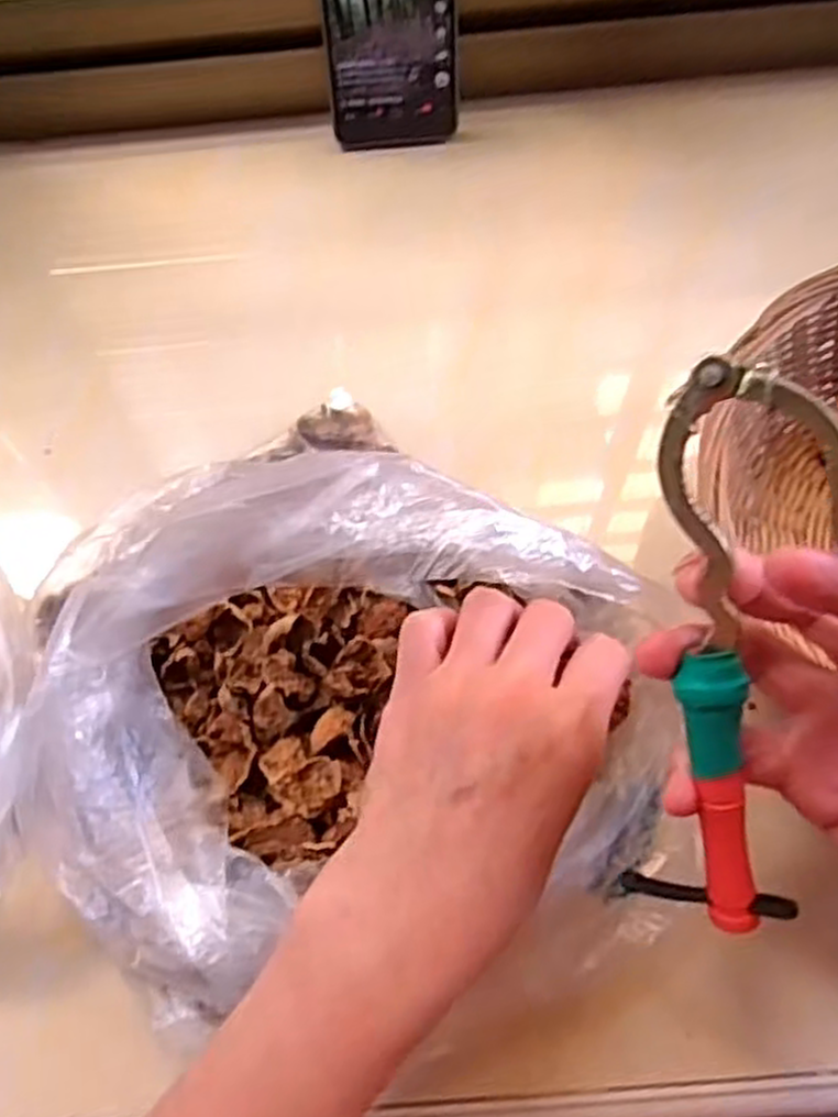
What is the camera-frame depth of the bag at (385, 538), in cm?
31.6
